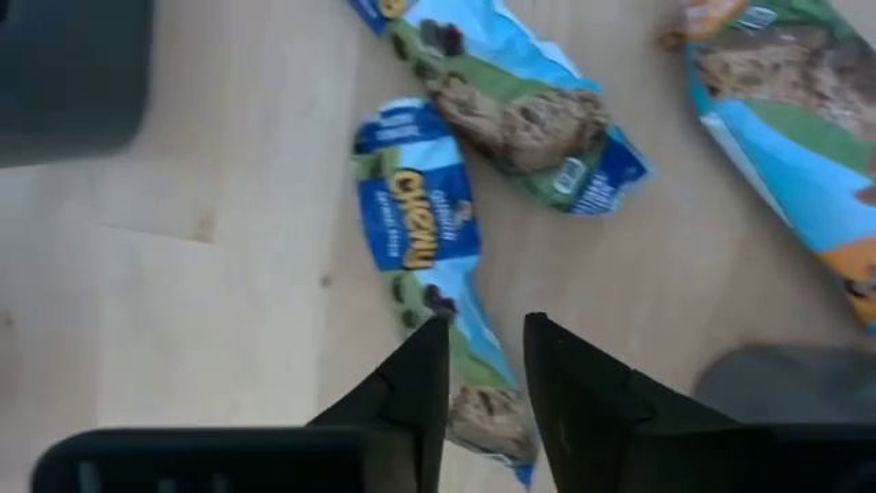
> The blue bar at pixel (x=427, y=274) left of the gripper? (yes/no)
Yes
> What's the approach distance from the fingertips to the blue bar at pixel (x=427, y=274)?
0.028 meters forward.
